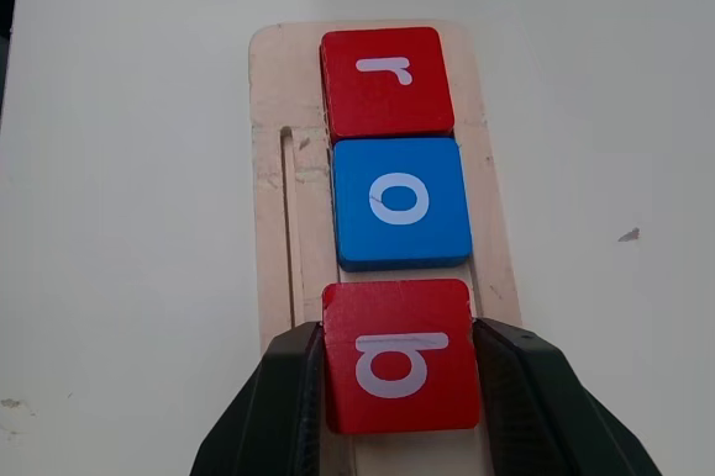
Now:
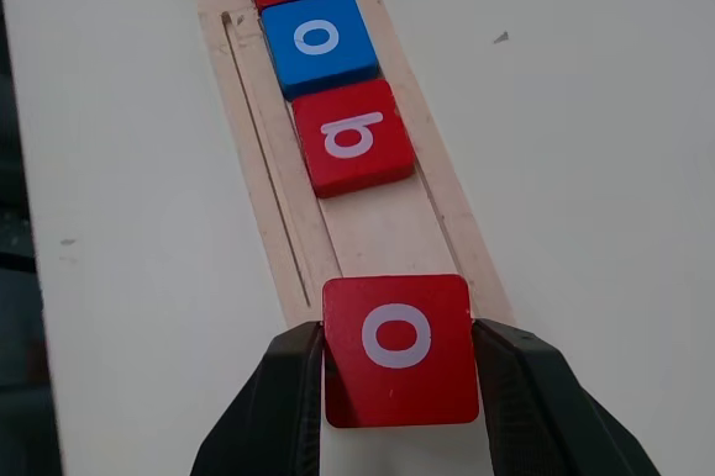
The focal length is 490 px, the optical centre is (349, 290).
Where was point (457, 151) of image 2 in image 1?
hidden
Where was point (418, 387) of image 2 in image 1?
moved
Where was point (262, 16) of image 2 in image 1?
[334, 149]
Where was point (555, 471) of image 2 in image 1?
on the gripper
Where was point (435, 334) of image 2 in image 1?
moved
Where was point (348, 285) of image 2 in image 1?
moved
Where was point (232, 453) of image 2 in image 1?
on the gripper
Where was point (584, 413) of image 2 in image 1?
on the gripper
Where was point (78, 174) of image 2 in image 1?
[63, 262]
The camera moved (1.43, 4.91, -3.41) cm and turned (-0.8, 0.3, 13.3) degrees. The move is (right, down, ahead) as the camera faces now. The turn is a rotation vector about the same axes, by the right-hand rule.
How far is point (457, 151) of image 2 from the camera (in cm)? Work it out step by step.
In image 1: hidden, so can't triangulate
Estimated depth ≈ 16.2 cm
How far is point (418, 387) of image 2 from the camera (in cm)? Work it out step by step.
In image 1: it moved, so can't triangulate
Estimated depth ≈ 9.7 cm
